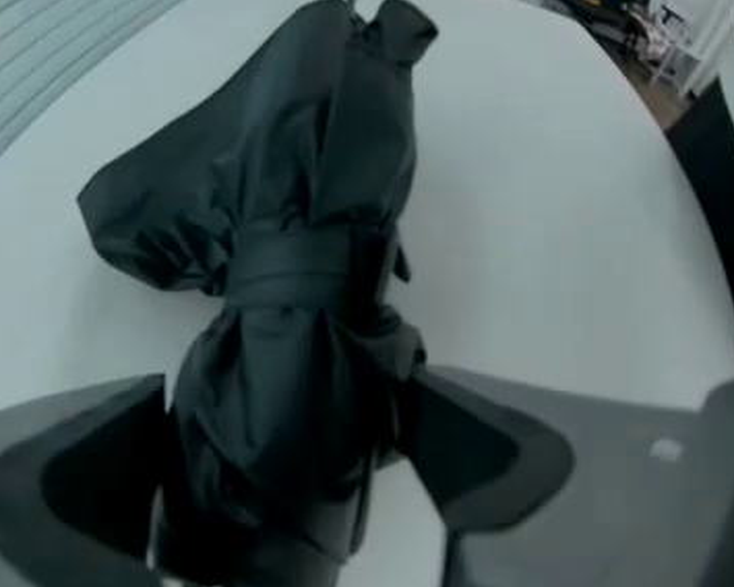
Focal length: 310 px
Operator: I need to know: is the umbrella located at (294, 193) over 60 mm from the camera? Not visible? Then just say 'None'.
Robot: Yes.
